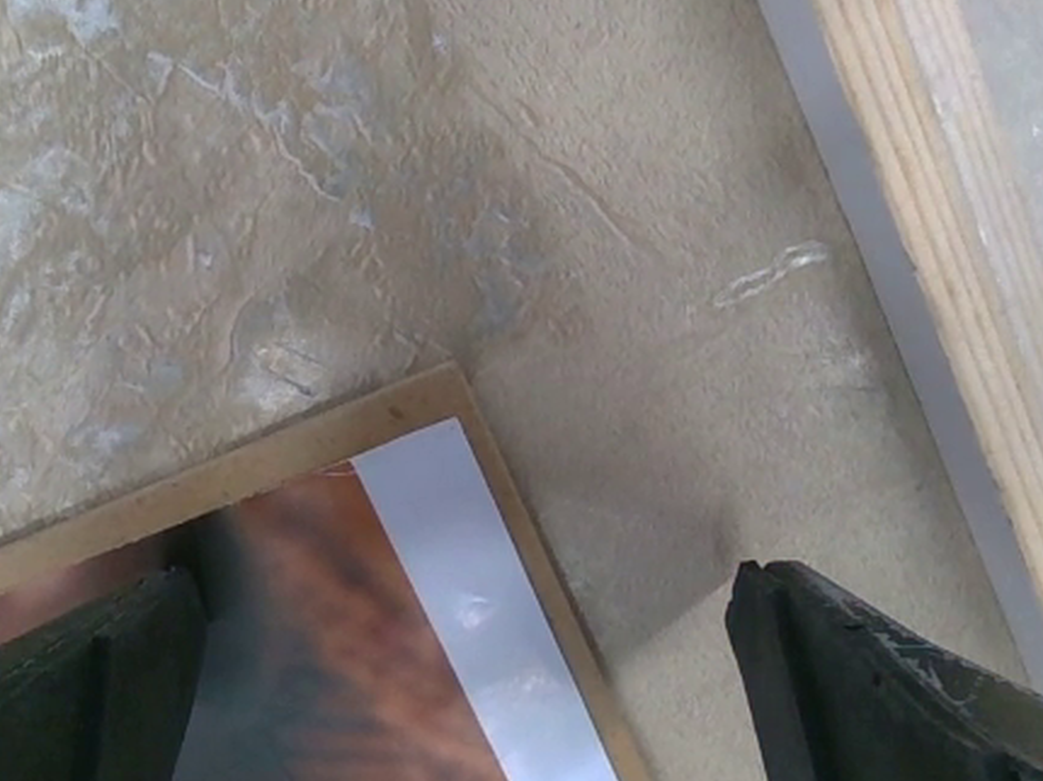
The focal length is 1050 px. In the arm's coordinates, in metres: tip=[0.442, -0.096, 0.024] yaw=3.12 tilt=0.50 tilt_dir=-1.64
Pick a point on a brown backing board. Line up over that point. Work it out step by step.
Brown backing board: pixel (357, 425)
Spot straight below the gripper: (473, 569)
Error right in the picture ≈ -0.016 m
Error up in the picture ≈ 0.023 m
Picture right, in the arm's axes = (cos(yaw), sin(yaw)) = (cos(3.12), sin(3.12)) = (-1.000, 0.022)
Picture up, in the arm's axes = (-sin(yaw), cos(yaw)) = (-0.022, -1.000)
Move = error right × picture right + error up × picture up = -0.016 × (-1.000, 0.022) + 0.023 × (-0.022, -1.000) = (0.015, -0.023) m
New position = tip + move = (0.442, -0.096) + (0.015, -0.023) = (0.457, -0.119) m
Length of the move = √(0.015² + (-0.023)²) = 0.027 m
Lined up before moving (within 0.02 m)? 0.027 ≥ 0.02, so no
